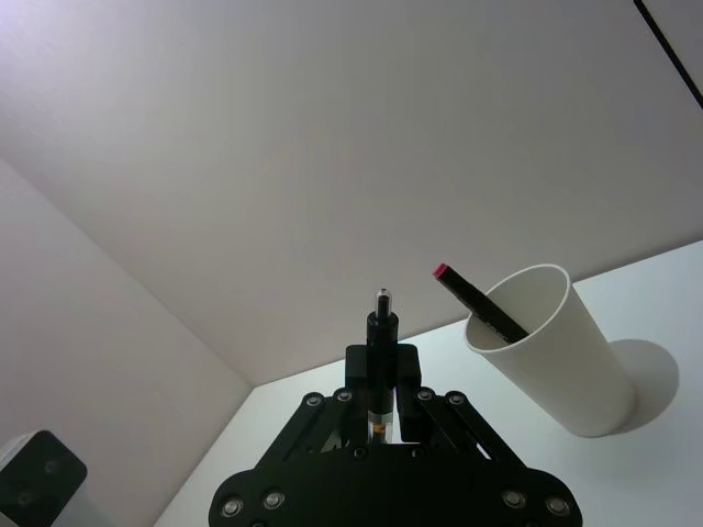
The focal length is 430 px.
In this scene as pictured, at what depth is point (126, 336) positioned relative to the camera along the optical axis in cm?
88.5

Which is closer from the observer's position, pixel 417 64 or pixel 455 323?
pixel 417 64

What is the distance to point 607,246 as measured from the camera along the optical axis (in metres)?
0.441

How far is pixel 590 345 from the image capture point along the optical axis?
29.0 centimetres

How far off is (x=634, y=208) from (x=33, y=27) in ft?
2.569

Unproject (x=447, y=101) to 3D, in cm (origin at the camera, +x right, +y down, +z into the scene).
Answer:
(9.1, -15.8, 41.8)

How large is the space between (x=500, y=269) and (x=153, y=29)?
0.504m

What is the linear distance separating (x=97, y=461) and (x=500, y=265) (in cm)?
78.8

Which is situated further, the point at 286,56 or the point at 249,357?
the point at 249,357

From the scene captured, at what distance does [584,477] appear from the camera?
300mm

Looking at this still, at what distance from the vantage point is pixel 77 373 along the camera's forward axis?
0.808m

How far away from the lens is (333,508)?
10.5 cm

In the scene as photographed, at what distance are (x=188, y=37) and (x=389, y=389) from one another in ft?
1.631

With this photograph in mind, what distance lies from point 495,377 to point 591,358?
0.171 meters

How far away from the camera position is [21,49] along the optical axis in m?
0.632

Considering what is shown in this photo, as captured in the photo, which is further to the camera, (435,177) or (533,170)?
(435,177)

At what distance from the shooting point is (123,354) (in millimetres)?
872

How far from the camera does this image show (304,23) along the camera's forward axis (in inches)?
16.82

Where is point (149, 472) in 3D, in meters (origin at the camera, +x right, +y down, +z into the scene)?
(-0.397, 0.408, 0.833)

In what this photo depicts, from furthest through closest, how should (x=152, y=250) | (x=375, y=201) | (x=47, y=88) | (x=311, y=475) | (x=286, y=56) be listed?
(x=152, y=250) → (x=47, y=88) → (x=375, y=201) → (x=286, y=56) → (x=311, y=475)

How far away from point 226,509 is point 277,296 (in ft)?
2.140

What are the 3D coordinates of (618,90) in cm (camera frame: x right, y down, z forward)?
(21.9, -14.3, 35.2)

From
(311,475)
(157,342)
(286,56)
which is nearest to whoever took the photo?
(311,475)
